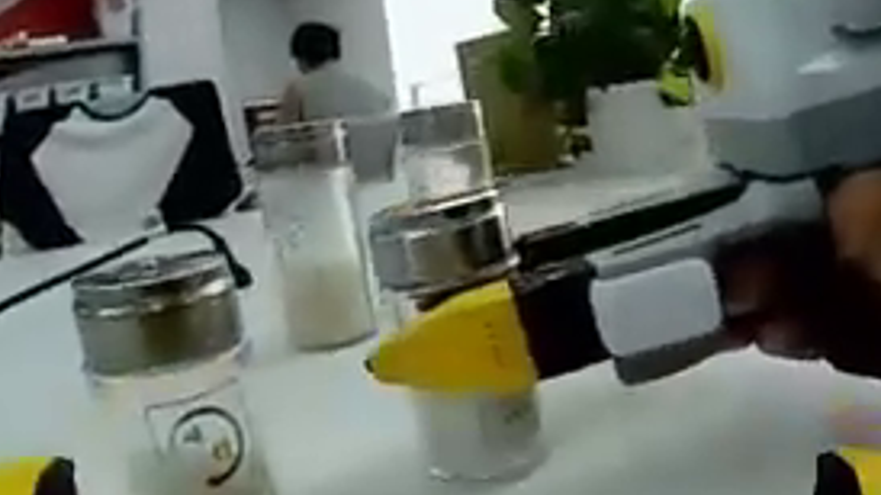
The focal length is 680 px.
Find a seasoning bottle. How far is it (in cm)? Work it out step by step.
Pixel: (442, 149)
Opposite edges: (401, 157), (483, 143)
Size in the image = sqrt((483 - 401)**2 + (157 - 143)**2) = 83 px
True size ~ 5.2 cm
Depth = focal length * true size / size in the image = 680 * 5.2 / 83 = 42.6 cm
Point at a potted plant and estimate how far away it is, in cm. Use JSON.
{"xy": [593, 43], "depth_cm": 96.8}
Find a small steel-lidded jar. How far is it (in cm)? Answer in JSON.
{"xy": [448, 245], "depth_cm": 20.0}
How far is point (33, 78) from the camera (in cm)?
427.4
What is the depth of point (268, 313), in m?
0.443
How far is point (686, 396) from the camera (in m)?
0.238
